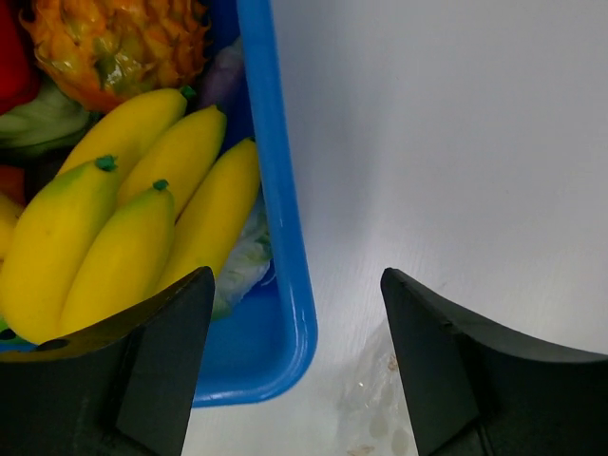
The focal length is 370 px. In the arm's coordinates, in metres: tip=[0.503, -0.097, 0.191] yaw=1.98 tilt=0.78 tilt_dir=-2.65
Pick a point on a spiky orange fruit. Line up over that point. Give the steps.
Spiky orange fruit: pixel (114, 43)
Going straight down, the gripper lands at: (309, 258)
Offset right in the picture ≈ -0.111 m
Offset up in the picture ≈ 0.118 m
Picture right, in the arm's axes = (cos(yaw), sin(yaw)) = (cos(1.98), sin(1.98)) = (-0.398, 0.917)
Picture up, in the arm's axes = (-sin(yaw), cos(yaw)) = (-0.917, -0.398)
Move = offset right × picture right + offset up × picture up = -0.111 × (-0.398, 0.917) + 0.118 × (-0.917, -0.398) = (-0.064, -0.149) m
New position = tip + move = (0.503, -0.097) + (-0.064, -0.149) = (0.439, -0.246) m
Distance to move = √((-0.064)² + (-0.149)²) = 0.162 m
Lined up to begin with (within 0.02 m)? 0.162 ≥ 0.02, so no
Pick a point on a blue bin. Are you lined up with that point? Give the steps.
Blue bin: pixel (280, 218)
Going straight down, the gripper lands at: (309, 258)
Offset right in the picture ≈ -0.015 m
Offset up in the picture ≈ 0.022 m
Picture right, in the arm's axes = (cos(yaw), sin(yaw)) = (cos(1.98), sin(1.98)) = (-0.398, 0.917)
Picture up, in the arm's axes = (-sin(yaw), cos(yaw)) = (-0.917, -0.398)
Move = offset right × picture right + offset up × picture up = -0.015 × (-0.398, 0.917) + 0.022 × (-0.917, -0.398) = (-0.014, -0.023) m
New position = tip + move = (0.503, -0.097) + (-0.014, -0.023) = (0.489, -0.120) m
Distance to move = √((-0.014)² + (-0.023)²) = 0.027 m
Lined up (within 0.02 m)? 0.027 ≥ 0.02, so no
